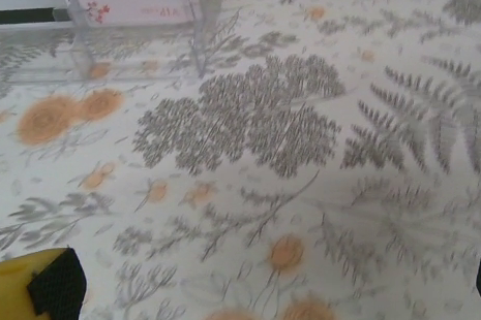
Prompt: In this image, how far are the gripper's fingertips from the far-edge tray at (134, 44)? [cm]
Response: ~30.0 cm

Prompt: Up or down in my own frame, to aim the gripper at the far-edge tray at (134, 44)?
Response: down

